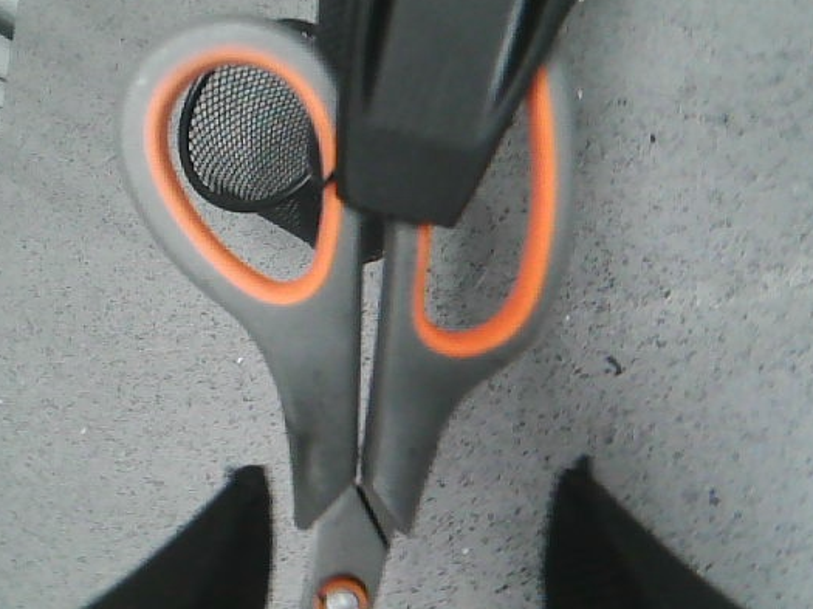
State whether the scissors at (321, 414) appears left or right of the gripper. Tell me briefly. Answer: The scissors at (321, 414) lie to the gripper's left.
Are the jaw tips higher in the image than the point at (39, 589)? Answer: Yes.
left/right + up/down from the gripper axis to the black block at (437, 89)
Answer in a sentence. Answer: The gripper should go 0.4 centimeters to the right and 6.2 centimeters up.
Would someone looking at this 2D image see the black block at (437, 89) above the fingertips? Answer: Yes.
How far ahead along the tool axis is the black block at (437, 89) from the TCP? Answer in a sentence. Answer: Moving straight along its axis, the tool tip reaches the level of the black block at (437, 89) after 1.9 centimeters.
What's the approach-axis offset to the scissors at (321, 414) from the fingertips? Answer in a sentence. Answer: The fingertips would draw level with the scissors at (321, 414) after a forward move of 2.2 centimeters.
